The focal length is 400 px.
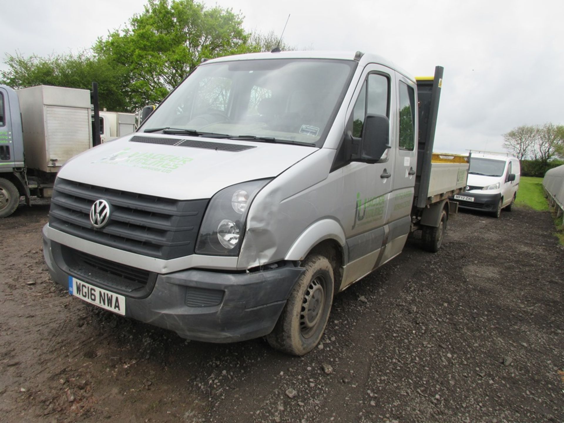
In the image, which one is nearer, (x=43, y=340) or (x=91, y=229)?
(x=91, y=229)

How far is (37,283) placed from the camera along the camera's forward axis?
434 centimetres

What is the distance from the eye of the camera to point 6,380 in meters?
2.58

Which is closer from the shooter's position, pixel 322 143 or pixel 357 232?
pixel 322 143

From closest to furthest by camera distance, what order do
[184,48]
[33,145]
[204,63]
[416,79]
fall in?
[204,63] < [416,79] < [33,145] < [184,48]

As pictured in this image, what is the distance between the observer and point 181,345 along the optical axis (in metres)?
3.09

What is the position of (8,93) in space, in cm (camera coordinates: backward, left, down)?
(-765, 529, -228)

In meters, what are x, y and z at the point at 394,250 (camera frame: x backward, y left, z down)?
(-4.56, -1.30, 0.45)

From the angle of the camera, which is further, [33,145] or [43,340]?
[33,145]

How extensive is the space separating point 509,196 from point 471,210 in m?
1.89

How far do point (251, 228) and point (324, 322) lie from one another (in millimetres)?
1364

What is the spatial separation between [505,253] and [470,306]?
3484 millimetres

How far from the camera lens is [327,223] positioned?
9.69 feet

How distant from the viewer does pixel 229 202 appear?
2336 mm

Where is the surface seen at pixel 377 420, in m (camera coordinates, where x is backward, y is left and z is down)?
(-2.50, -0.61, 1.32)

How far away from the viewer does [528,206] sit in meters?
16.0

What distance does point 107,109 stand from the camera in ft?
92.2

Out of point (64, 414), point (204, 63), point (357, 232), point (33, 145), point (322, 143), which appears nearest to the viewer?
point (64, 414)

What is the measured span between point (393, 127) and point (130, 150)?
250 centimetres

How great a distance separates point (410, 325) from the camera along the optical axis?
153 inches

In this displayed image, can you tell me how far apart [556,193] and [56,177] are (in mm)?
16535

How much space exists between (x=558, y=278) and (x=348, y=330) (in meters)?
4.22

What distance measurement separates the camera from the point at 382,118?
2971mm
